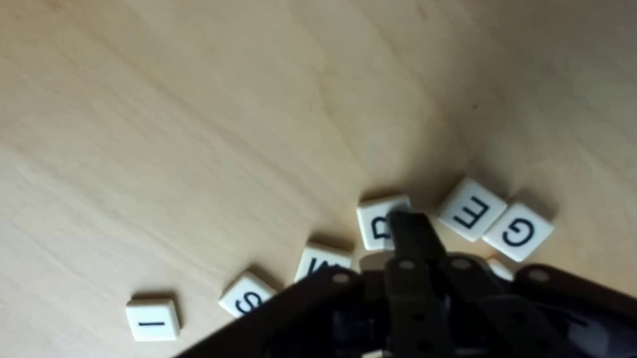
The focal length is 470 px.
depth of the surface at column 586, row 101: 0.15 meters
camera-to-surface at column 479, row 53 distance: 0.15 meters
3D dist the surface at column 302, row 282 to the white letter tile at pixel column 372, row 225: 0.06 meters
